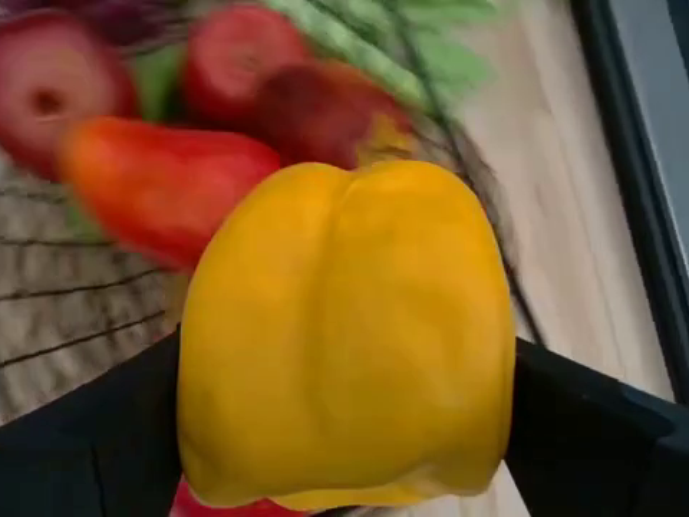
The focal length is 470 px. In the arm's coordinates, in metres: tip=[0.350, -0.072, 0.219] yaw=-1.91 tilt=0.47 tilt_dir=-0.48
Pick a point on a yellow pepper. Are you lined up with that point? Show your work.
Yellow pepper: pixel (346, 368)
Going straight down, the gripper lands at: (345, 340)
Gap right in the picture ≈ -0.006 m
Gap up in the picture ≈ -0.002 m
Picture right, in the arm's axes = (cos(yaw), sin(yaw)) = (cos(-1.91), sin(-1.91)) = (-0.333, -0.943)
Picture up, in the arm's axes = (-sin(yaw), cos(yaw)) = (0.943, -0.333)
Move = gap right × picture right + gap up × picture up = -0.006 × (-0.333, -0.943) + (-0.002) × (0.943, -0.333) = (0.000, 0.006) m
Goal = tip + move = (0.350, -0.072) + (0.000, 0.006) = (0.350, -0.066) m
Distance to move = √(0.000² + 0.006²) = 0.006 m
Lined up (within 0.02 m)? 0.006 < 0.02, so yes
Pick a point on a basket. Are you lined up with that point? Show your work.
Basket: pixel (62, 302)
Going straight down, the gripper lands at: (345, 340)
Gap right in the picture ≈ -0.155 m
Gap up in the picture ≈ 0.013 m
Picture right, in the arm's axes = (cos(yaw), sin(yaw)) = (cos(-1.91), sin(-1.91)) = (-0.333, -0.943)
Picture up, in the arm's axes = (-sin(yaw), cos(yaw)) = (0.943, -0.333)
Move = gap right × picture right + gap up × picture up = -0.155 × (-0.333, -0.943) + 0.013 × (0.943, -0.333) = (0.064, 0.142) m
Goal = tip + move = (0.350, -0.072) + (0.064, 0.142) = (0.414, 0.070) m
Distance to move = √(0.064² + 0.142²) = 0.156 m
Lined up (within 0.02 m)? 0.156 ≥ 0.02, so no
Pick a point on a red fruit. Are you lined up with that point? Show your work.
Red fruit: pixel (49, 73)
Going straight down, the gripper lands at: (345, 340)
Gap right in the picture ≈ -0.114 m
Gap up in the picture ≈ 0.110 m
Picture right, in the arm's axes = (cos(yaw), sin(yaw)) = (cos(-1.91), sin(-1.91)) = (-0.333, -0.943)
Picture up, in the arm's axes = (-sin(yaw), cos(yaw)) = (0.943, -0.333)
Move = gap right × picture right + gap up × picture up = -0.114 × (-0.333, -0.943) + 0.110 × (0.943, -0.333) = (0.142, 0.071) m
Goal = tip + move = (0.350, -0.072) + (0.142, 0.071) = (0.492, -0.001) m
Distance to move = √(0.142² + 0.071²) = 0.159 m
Lined up (within 0.02 m)? 0.159 ≥ 0.02, so no
